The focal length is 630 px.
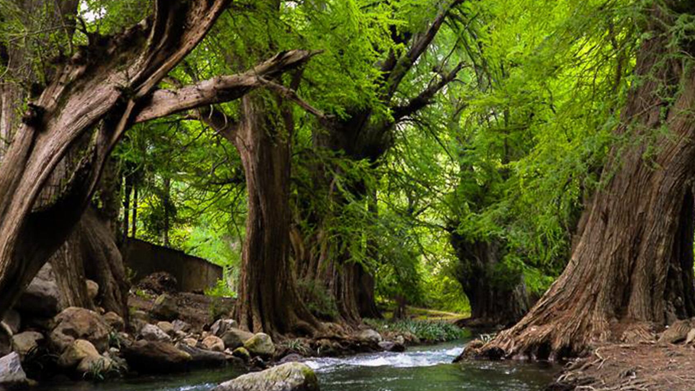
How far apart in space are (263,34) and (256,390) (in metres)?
5.30

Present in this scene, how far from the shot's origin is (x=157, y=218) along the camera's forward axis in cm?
1760

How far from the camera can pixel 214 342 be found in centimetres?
1058

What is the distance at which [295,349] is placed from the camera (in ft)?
37.1

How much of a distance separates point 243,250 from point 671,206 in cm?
749

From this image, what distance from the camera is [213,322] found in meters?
13.0

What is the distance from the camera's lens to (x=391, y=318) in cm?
2267

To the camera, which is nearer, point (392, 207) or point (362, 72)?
point (362, 72)

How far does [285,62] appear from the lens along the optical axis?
6846 millimetres

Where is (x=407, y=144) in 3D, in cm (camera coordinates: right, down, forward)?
(177, -150, 1860)

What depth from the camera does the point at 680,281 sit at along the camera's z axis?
950cm

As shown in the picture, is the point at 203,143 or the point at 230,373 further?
the point at 203,143

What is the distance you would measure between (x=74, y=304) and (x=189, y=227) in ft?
50.3

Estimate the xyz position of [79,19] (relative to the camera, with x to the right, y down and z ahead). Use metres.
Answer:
(-3.00, -1.96, 6.98)

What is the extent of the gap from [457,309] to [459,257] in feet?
37.2

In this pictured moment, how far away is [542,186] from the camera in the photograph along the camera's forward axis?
31.2ft

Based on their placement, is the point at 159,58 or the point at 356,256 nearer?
the point at 159,58

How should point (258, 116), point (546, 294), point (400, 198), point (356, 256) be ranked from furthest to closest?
point (400, 198), point (356, 256), point (258, 116), point (546, 294)

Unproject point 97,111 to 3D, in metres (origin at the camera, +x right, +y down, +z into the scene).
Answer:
(-2.70, -0.91, 6.76)

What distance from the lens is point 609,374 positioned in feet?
20.6

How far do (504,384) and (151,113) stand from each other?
5.09m

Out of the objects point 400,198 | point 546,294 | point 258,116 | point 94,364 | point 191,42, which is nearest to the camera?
point 191,42

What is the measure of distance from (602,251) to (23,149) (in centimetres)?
787
